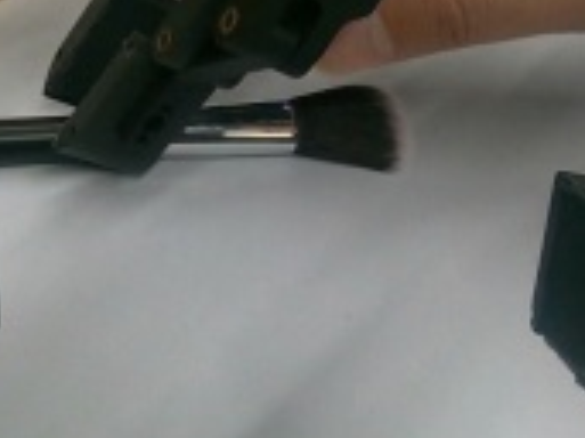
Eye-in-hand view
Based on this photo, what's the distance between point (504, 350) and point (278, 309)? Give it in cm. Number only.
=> 5.6
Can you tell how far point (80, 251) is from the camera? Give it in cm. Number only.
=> 18.3
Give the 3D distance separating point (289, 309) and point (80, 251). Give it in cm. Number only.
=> 5.4
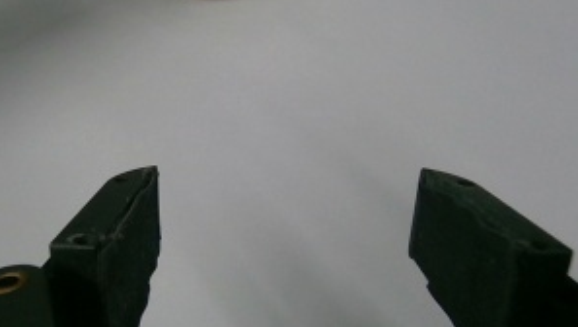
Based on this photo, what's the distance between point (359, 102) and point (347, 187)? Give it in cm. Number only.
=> 5.6
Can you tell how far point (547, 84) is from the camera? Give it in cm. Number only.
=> 23.3
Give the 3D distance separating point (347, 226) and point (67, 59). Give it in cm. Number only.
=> 23.8
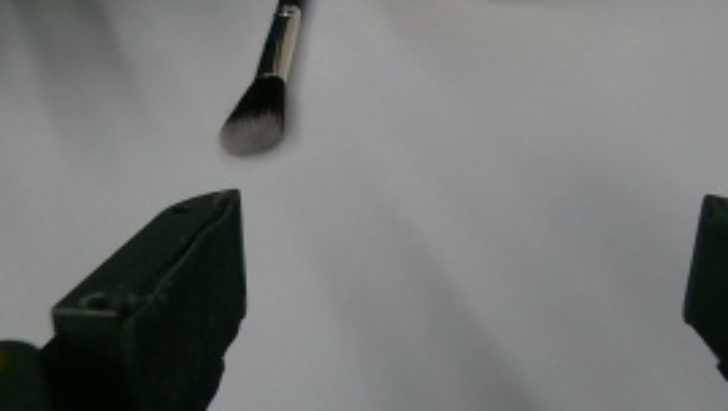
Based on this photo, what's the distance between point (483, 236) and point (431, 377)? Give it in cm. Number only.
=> 5.4
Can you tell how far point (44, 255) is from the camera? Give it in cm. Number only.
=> 23.7
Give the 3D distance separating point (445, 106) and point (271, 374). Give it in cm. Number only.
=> 12.5
